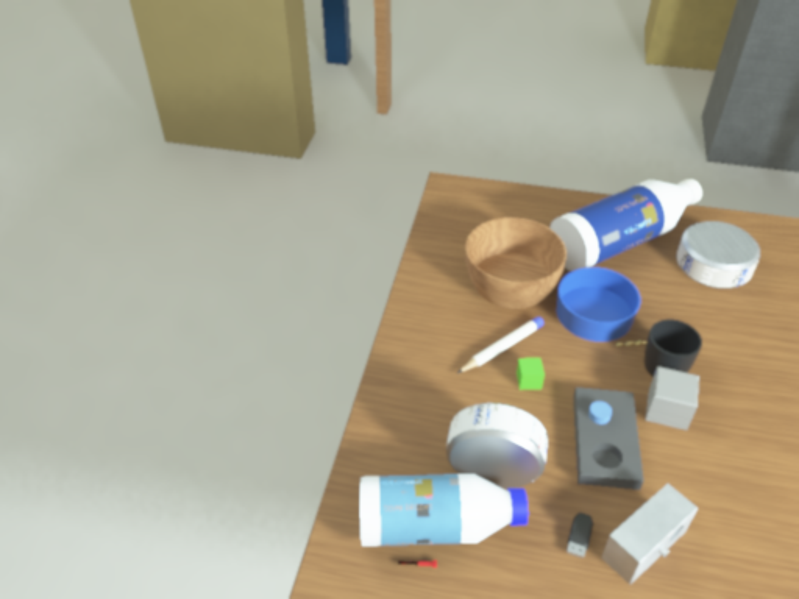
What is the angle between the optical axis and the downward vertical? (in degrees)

45°

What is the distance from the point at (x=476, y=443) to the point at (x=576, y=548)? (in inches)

5 in

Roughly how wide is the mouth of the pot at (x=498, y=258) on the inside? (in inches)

4 in

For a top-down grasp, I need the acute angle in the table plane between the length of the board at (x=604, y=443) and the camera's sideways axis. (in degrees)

83°

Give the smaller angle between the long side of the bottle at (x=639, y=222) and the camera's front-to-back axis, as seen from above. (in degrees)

59°

